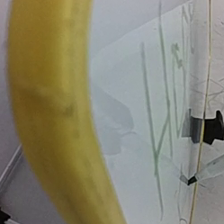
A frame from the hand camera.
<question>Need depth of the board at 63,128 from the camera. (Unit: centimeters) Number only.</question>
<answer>5.3</answer>
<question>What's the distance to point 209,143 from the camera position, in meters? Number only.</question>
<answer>0.295</answer>
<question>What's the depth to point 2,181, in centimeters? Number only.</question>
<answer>22.2</answer>
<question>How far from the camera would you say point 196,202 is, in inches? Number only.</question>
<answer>10.0</answer>
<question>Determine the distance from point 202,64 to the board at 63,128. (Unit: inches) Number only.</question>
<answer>14.2</answer>
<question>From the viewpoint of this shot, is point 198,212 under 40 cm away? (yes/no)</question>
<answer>yes</answer>
